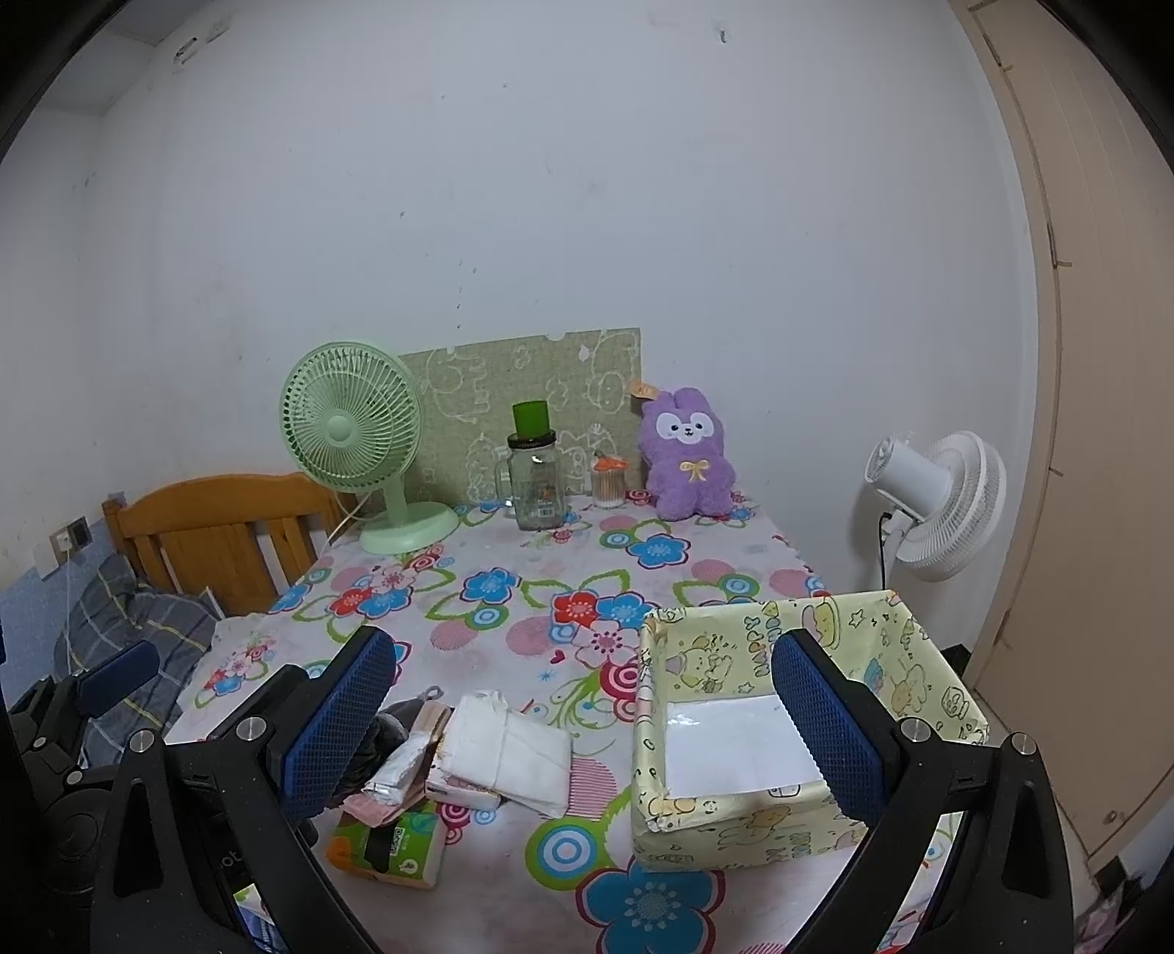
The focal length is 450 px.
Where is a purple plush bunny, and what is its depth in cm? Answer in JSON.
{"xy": [682, 439], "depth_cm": 67.7}
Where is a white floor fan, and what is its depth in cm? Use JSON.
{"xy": [947, 494], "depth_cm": 60.6}
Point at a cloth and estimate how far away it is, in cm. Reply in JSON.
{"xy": [536, 617], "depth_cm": 47.9}
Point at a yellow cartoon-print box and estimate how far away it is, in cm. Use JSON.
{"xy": [698, 654], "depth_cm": 30.7}
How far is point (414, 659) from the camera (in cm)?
42.2
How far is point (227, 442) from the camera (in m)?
0.758
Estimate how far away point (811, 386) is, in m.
0.750
